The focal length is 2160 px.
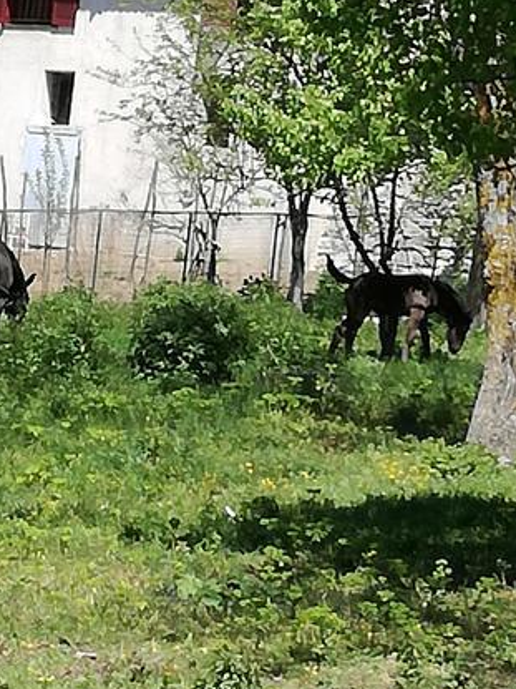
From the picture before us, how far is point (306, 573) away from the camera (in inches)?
545

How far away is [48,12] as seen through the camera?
50479mm

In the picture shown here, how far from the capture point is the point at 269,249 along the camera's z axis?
1603 inches

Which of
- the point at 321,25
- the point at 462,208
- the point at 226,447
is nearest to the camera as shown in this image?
the point at 321,25

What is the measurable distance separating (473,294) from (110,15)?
52.8 feet

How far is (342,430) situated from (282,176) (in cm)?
545

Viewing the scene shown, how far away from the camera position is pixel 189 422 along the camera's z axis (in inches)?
820

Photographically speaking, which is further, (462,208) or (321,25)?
(462,208)

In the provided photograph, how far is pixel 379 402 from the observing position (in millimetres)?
23082

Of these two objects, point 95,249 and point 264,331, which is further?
point 95,249

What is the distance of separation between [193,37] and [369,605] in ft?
92.4

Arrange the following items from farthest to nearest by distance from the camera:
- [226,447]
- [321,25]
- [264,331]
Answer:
[264,331]
[226,447]
[321,25]

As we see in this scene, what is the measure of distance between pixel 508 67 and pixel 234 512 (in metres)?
4.74

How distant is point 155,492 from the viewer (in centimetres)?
1732

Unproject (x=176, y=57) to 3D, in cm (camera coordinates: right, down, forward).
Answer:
(-160, -564, 4237)

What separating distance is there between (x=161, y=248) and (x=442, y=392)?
18.2 meters

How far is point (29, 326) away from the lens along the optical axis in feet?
92.1

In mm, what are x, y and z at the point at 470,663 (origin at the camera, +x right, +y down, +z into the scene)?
(1096, 1642, 11295)

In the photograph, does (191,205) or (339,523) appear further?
(191,205)

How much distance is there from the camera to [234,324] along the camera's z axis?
25990 mm

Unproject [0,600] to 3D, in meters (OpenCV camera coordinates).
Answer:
(-1.51, 1.50, 12.82)

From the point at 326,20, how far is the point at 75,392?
29.8 ft

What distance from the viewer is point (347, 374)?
24.7m
